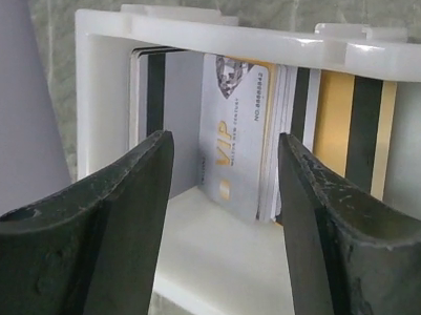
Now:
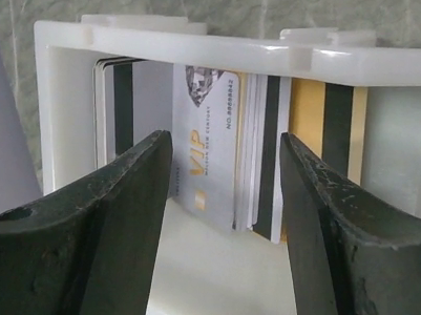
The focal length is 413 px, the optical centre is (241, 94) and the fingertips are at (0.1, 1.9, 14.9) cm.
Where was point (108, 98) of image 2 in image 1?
[142, 87]
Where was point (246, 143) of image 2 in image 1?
[273, 135]
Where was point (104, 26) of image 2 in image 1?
[143, 16]
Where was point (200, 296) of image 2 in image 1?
[224, 282]
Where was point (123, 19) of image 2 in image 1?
[160, 9]
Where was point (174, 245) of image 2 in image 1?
[198, 232]
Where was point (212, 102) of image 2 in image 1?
[241, 94]
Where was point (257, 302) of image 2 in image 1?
[279, 290]
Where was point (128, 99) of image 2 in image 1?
[160, 88]
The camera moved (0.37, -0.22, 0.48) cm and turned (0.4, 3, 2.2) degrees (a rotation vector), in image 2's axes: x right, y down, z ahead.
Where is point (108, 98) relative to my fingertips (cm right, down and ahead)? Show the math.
Match in image 1: (142, 87)
Lens distortion: small
With the camera's turn undone = (142, 87) rotated by (-0.4, -3, -2.2) degrees = (119, 94)
Parallax in x = 119 - 108 = 11 px
Pixels from centre = 119 - 241 = -122 px
Depth = (focal length × move right - pixels from centre × move ahead) / parallax = (413 × 0.37 - (-122) × 0.48) / 11 = (152.81 - (-58.56)) / 11 = 211.37 / 11 = 19.2 cm
Right of the camera = (x - centre x) × depth / focal length = (108 - 241) × 19.2 / 413 = -6.2 cm
Down from the camera = (y - centre y) × depth / focal length = (98 - 94) × 19.2 / 413 = 0.2 cm
Offset = (right, down, depth) - fingertips = (-6.2, 0.2, 19.2) - (0.1, 1.9, 14.9) = (-6.3, -1.7, 4.3) cm
Between the fingers? no
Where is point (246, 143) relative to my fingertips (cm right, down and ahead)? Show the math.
Match in image 1: (273, 135)
Lens distortion: small
With the camera's turn undone = (273, 135) rotated by (-0.4, -3, -2.2) degrees = (253, 137)
Parallax in x = 253 - 246 = 7 px, too small to triangulate
Depth ≈ 20.6 cm
Right of the camera = (x - centre x) × depth / focal length = (246 - 241) × 20.6 / 413 = 0.2 cm
Down from the camera = (y - centre y) × depth / focal length = (143 - 94) × 20.6 / 413 = 2.4 cm
Offset = (right, down, depth) - fingertips = (0.2, 2.4, 20.6) - (0.1, 1.9, 14.9) = (0.1, 0.5, 5.7) cm
Between the fingers? no
